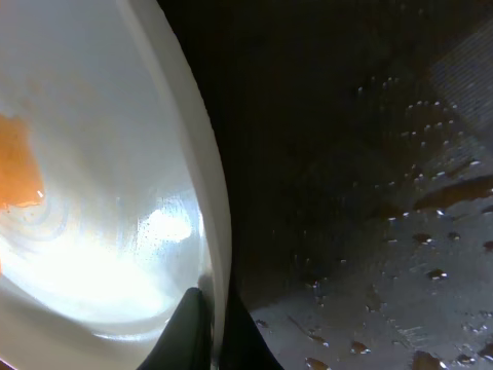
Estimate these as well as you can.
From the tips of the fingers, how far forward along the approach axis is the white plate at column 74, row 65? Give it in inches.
0.7 in
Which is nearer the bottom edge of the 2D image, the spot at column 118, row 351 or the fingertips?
the spot at column 118, row 351
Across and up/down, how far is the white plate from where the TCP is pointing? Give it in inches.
1.4 in left, 2.5 in up
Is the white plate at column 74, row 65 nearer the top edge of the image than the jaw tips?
yes
